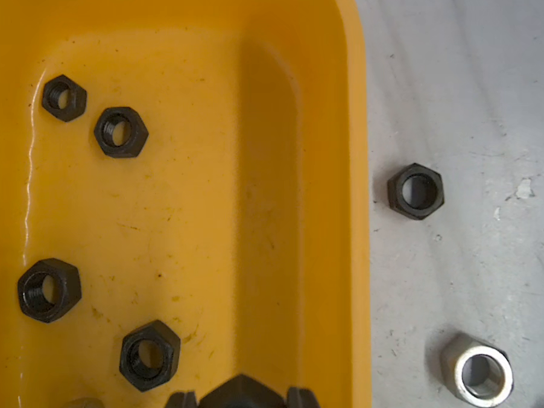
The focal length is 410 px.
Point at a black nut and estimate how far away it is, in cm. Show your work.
Position in the image: (146, 377)
Opposite edges: (130, 332), (170, 378)
Size in pixels = √((170 − 130)² + (378 − 332)²) = 61 px
Real size ≈ 2.4 cm
Distance = focal length × real size / size in pixels = 410 × 2.4 / 61 = 16.1 cm
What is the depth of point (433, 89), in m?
0.182
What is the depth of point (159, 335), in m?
0.171
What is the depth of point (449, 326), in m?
0.176
